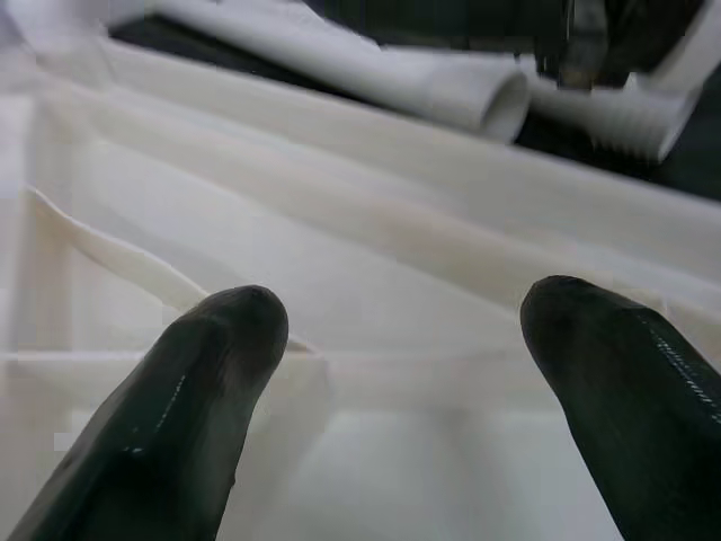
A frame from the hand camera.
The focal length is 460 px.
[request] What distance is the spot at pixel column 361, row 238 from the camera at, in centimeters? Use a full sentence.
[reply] The spot at pixel column 361, row 238 is at a depth of 19.3 cm.
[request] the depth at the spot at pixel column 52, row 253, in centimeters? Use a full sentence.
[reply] The camera sees the spot at pixel column 52, row 253 at a depth of 19.2 cm.
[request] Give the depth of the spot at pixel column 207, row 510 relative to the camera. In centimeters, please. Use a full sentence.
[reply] From where the picture was taken, the spot at pixel column 207, row 510 is about 6.5 cm away.
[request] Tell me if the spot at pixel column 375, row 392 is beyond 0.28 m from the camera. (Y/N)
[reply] N
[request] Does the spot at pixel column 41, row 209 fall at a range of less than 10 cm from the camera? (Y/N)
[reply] N
